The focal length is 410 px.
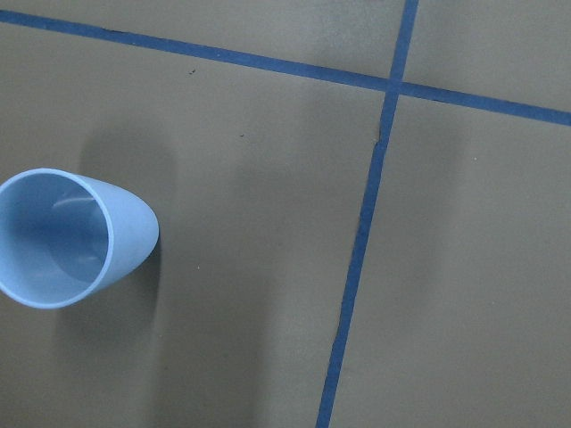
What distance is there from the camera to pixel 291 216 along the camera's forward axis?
327mm

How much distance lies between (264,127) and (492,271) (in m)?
0.210

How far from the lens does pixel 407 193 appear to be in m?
0.322

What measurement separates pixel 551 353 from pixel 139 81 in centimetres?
38.9

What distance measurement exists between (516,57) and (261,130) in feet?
0.668

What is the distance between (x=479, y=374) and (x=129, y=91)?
0.356 m

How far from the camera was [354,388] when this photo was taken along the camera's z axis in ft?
1.071

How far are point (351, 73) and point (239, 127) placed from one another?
0.319 feet

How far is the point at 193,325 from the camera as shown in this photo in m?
0.332

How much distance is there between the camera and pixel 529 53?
12.43 inches

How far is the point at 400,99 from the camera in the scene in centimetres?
32.1

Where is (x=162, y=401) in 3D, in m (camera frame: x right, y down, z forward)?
(-0.100, 0.154, 0.334)

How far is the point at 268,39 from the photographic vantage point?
32.6cm

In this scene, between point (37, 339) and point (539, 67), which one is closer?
point (539, 67)

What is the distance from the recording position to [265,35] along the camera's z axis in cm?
32.6

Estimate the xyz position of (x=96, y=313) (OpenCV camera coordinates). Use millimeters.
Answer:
(-155, 82, 336)

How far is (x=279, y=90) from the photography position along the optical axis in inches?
12.84

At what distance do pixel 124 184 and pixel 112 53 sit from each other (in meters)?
0.106

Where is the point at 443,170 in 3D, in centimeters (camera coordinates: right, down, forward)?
(12.2, -3.3, 32.0)

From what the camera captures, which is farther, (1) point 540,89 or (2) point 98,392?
(2) point 98,392
